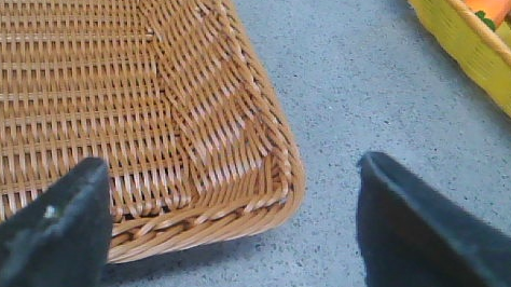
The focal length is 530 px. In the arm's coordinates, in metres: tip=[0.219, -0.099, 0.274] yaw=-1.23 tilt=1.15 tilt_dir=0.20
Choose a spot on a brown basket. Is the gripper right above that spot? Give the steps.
Brown basket: at (66, 28)
Where the gripper would land: below the image
Offset right in the image ≈ -0.059 m
Offset up in the image ≈ 0.201 m
Image right, in the arm's axes = (cos(yaw), sin(yaw)) = (cos(-1.23), sin(-1.23)) = (0.334, -0.942)
Image up, in the arm's axes = (-sin(yaw), cos(yaw)) = (0.942, 0.334)
Move = offset right × image right + offset up × image up = -0.059 × (0.334, -0.942) + 0.201 × (0.942, 0.334) = (0.170, 0.123) m
Target = tip + move = (0.219, -0.099) + (0.170, 0.123) = (0.389, 0.024) m
Distance to move = √(0.170² + 0.123²) = 0.210 m
Lined up (within 0.02 m)? 0.210 ≥ 0.02, so no
